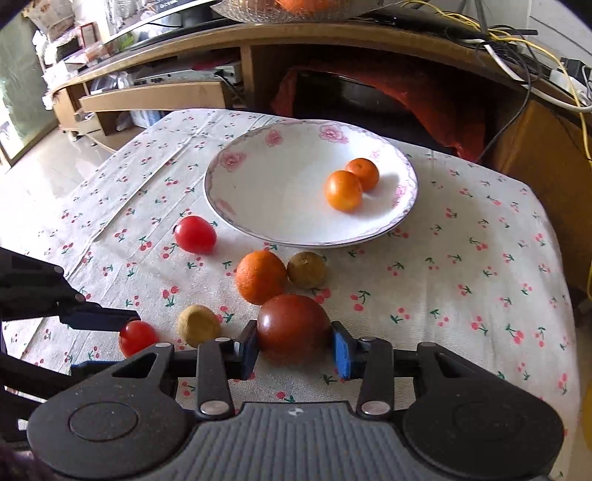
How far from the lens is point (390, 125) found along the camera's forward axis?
378 mm

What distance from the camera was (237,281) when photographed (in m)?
0.172

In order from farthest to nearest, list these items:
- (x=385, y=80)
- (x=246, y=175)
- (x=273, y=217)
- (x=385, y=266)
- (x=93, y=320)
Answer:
1. (x=385, y=80)
2. (x=246, y=175)
3. (x=273, y=217)
4. (x=385, y=266)
5. (x=93, y=320)

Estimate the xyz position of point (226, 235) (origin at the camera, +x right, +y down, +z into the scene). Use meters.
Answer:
(-0.058, -0.021, 0.224)

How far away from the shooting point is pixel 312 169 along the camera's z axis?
0.858ft

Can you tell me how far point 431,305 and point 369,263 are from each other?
0.187ft

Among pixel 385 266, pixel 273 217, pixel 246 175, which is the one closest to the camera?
pixel 385 266

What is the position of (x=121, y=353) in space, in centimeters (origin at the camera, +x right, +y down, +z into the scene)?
(-12.5, 6.6, 16.0)

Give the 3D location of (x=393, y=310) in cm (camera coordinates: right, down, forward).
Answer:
(6.6, 3.4, 17.6)

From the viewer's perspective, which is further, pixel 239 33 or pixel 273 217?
pixel 239 33

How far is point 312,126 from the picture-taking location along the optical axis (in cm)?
27.6

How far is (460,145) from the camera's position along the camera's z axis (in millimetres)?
326

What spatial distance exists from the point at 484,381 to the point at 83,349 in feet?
0.793

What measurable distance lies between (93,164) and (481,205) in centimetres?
161.4

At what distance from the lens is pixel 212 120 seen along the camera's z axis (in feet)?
1.137

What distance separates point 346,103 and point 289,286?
36.2 centimetres

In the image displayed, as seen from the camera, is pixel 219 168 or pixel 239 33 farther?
pixel 239 33

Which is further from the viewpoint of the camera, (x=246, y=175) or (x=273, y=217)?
(x=246, y=175)

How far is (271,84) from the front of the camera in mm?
387

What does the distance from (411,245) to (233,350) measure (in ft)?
0.548

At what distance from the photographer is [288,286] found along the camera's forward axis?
189mm

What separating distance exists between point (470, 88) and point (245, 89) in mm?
422

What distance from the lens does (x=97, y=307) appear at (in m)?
0.139
